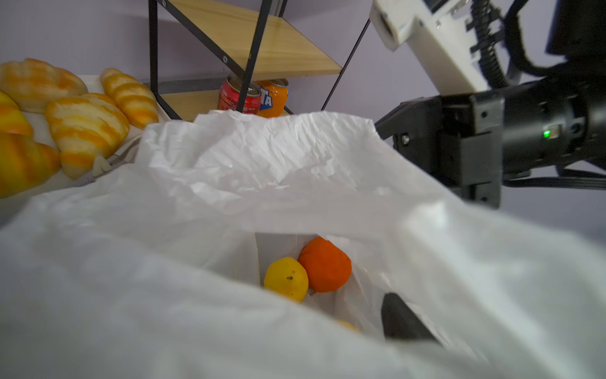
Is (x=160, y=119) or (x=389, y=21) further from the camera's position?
(x=160, y=119)

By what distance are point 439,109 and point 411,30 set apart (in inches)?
2.01

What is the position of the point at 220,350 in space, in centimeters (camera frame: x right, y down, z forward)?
(-3.0, 5.3, 7.3)

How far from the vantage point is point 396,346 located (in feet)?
0.263

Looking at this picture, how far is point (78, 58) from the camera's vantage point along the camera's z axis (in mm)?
364

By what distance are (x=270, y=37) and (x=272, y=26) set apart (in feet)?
0.239

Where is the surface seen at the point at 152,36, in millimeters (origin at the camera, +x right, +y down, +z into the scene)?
(-245, -223, 338)

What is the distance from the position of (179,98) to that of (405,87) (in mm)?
500

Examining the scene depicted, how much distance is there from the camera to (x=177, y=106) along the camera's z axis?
41.1cm

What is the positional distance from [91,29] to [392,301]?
56.0 centimetres

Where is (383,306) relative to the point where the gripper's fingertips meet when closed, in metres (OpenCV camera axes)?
(0.035, -0.001, 0.000)

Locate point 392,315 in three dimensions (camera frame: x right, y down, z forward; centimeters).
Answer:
(3.4, 4.8, 8.5)

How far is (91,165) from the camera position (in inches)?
10.55

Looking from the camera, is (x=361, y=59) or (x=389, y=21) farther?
(x=361, y=59)

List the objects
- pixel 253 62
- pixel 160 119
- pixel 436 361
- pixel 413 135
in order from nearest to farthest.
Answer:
pixel 436 361 < pixel 413 135 < pixel 253 62 < pixel 160 119

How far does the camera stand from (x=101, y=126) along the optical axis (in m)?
0.284

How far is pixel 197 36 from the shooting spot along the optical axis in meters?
0.281

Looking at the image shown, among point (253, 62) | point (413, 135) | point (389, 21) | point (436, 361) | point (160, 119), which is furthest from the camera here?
point (160, 119)

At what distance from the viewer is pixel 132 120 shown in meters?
0.340

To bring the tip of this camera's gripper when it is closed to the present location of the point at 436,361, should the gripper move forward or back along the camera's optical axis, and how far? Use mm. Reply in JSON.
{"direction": "back", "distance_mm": 34}

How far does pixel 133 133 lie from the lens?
337 mm

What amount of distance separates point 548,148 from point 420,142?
0.075 meters

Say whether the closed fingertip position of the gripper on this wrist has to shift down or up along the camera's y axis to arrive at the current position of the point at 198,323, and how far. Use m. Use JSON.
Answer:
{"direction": "down", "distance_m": 0.022}

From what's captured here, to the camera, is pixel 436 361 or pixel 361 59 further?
pixel 361 59

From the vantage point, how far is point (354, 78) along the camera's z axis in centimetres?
55.2

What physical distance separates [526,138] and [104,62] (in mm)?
605

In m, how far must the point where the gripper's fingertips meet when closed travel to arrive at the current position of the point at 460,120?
0.138
